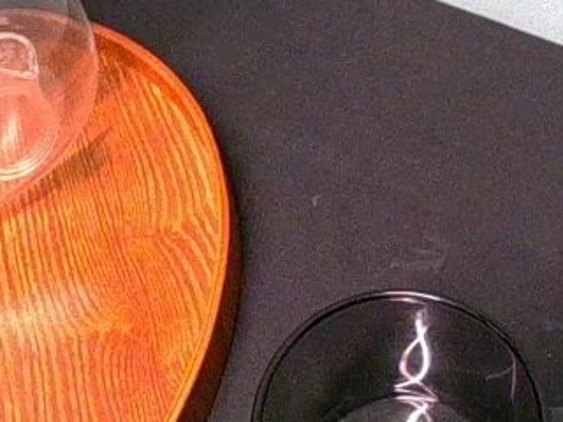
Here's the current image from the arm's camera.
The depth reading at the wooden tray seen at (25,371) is 9.7 in.
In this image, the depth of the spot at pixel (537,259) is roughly 9.5 in.
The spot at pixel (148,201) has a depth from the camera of 11.3 in.
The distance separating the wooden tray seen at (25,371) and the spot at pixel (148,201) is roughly 3.1 in.
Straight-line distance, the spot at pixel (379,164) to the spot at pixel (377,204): 0.8 in.
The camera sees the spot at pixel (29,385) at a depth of 9.5 in.
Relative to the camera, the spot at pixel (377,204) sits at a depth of 10.6 in.
